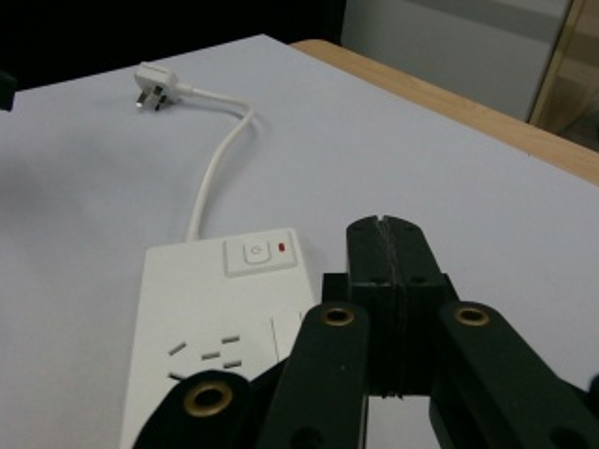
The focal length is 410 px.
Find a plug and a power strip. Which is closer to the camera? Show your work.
Plug: at (163, 88), depth ≈ 38.2 cm
Power strip: at (225, 294), depth ≈ 20.1 cm
Comparison: 20.1 < 38.2
Answer: power strip
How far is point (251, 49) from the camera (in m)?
0.524
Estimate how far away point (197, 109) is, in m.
0.396
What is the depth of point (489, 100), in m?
1.442
